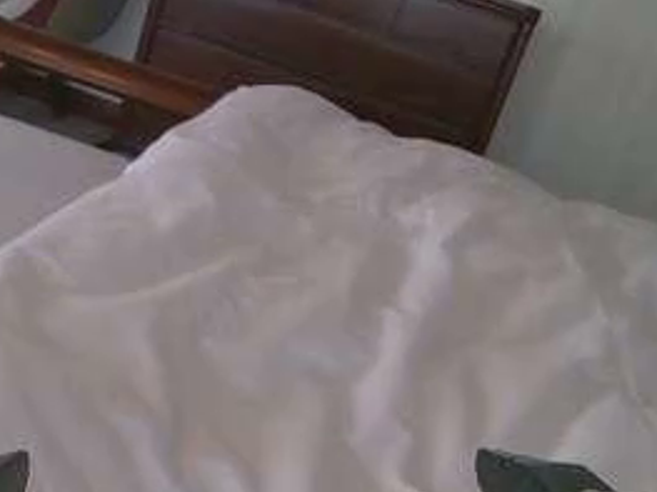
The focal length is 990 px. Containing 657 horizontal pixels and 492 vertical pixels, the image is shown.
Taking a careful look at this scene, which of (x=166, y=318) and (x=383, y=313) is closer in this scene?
(x=166, y=318)

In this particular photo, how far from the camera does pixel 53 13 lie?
282.8 centimetres

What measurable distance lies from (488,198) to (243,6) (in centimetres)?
193.3

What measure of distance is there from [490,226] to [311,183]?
0.208 meters

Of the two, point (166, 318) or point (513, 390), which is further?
point (513, 390)

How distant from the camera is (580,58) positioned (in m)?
3.464

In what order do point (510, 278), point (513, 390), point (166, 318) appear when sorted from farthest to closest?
point (510, 278), point (513, 390), point (166, 318)

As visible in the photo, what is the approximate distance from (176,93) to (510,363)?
1031 millimetres

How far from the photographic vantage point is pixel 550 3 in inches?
134.70

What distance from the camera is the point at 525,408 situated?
0.694 m

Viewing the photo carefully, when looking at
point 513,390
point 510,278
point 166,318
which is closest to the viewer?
point 166,318

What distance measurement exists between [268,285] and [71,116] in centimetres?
282.6

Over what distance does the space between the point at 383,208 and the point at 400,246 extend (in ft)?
0.485

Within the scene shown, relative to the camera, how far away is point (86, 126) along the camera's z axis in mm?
3359

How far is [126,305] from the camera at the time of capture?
1.922 ft

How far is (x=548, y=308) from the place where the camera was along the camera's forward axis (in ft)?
3.046

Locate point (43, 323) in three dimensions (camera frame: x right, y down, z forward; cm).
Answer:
(-15.5, 4.2, 52.4)

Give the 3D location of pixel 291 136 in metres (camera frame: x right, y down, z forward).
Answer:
(-0.052, -0.146, 1.323)

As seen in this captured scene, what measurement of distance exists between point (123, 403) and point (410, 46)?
2658mm

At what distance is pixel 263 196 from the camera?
37.36 inches

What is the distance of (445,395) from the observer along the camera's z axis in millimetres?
673

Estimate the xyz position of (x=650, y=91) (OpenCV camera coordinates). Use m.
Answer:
(1.073, -0.522, 3.478)
